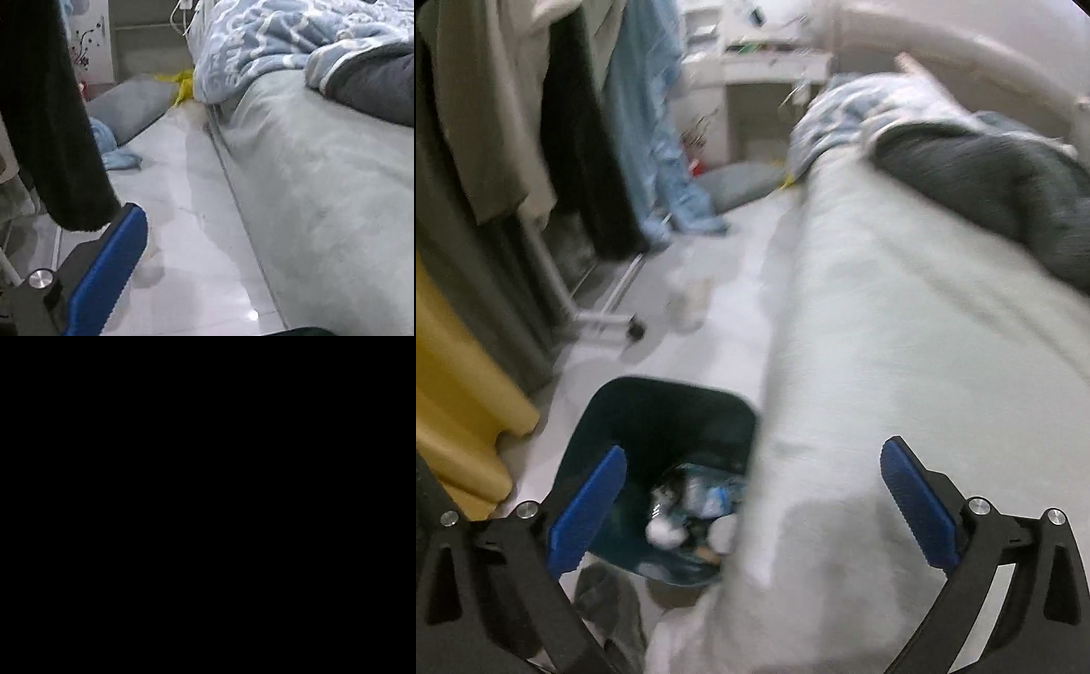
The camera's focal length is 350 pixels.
- How far are the bed at (x=369, y=177) and pixel (x=0, y=122) from each other, in inches?
- approx 19.4 inches
- How far are pixel (x=107, y=0) and pixel (x=276, y=225) from each other, in inches?
- approx 50.5 inches
- How far are pixel (x=315, y=238) and pixel (x=274, y=72) from each other, in inches?
- approx 16.6 inches
- How far are pixel (x=286, y=306) and pixel (x=301, y=15) from each other, in inches?
- approx 25.4 inches
- Which is farther out, the bed at (x=369, y=177) or pixel (x=274, y=72)?
- It's pixel (x=274, y=72).
- What's the depth of pixel (x=301, y=15) in this frame, in inches?
- I'd estimate 29.3 inches.
- Distance to pixel (x=107, y=0) exceeds distance to pixel (x=286, y=306) by how much, in inches?
- 31.4 inches.
